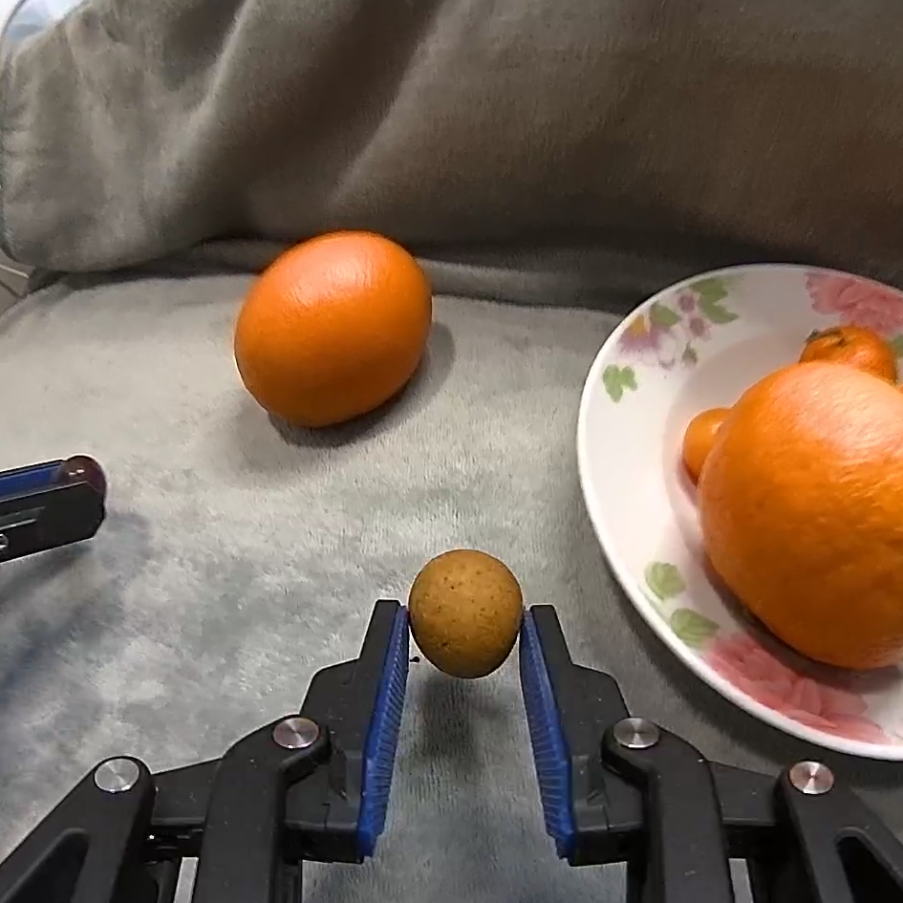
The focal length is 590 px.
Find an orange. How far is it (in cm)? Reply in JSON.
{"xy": [333, 328], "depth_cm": 17.6}
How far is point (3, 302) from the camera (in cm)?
35.2
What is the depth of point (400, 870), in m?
0.113
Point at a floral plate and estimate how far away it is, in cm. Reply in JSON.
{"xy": [709, 336], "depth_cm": 18.5}
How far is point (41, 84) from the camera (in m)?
0.243
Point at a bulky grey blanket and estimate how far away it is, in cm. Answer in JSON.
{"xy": [587, 86], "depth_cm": 16.4}
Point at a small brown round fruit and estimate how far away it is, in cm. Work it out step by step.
Location: (464, 595)
Edge pixels: (442, 670), (485, 554)
Apparent size = sqrt((485 - 442)^2 + (670 - 554)^2) = 124 px
Actual size ≈ 2.5 cm
Depth = focal length * actual size / apparent size = 590 * 2.5 / 124 = 11.9 cm
